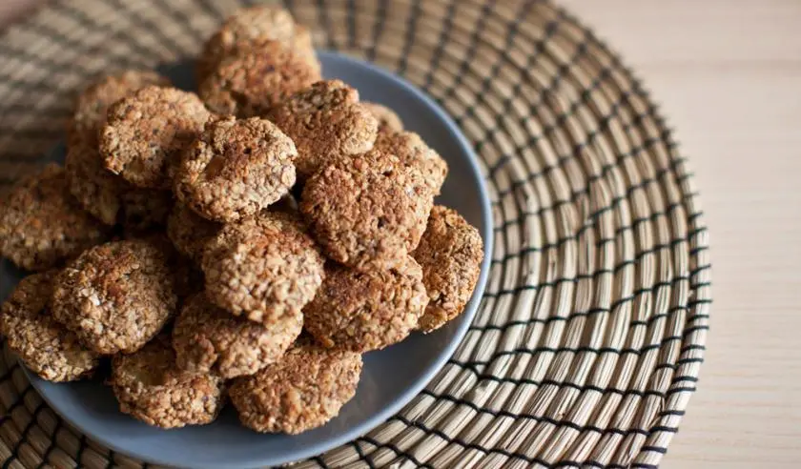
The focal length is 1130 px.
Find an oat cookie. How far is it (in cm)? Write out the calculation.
Position in the image: (366, 208)
Endpoints: (301, 212), (433, 202)
Apparent span = √((433 − 301)² + (212 − 202)²) = 132 px
Physical span ≈ 5.0 cm
Distance from the camera = focal length × physical span ÷ apparent span = 1130 × 5.0 ÷ 132 = 42.8 cm
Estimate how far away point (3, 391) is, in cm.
47.7
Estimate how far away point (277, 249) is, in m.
0.41
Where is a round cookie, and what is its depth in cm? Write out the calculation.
Position in the image: (297, 390)
Endpoints: (238, 412), (361, 366)
Apparent span = √((361 − 238)² + (412 − 366)²) = 131 px
Physical span ≈ 4.9 cm
Distance from the camera = focal length × physical span ÷ apparent span = 1130 × 4.9 ÷ 131 = 42.3 cm
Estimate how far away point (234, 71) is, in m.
0.48
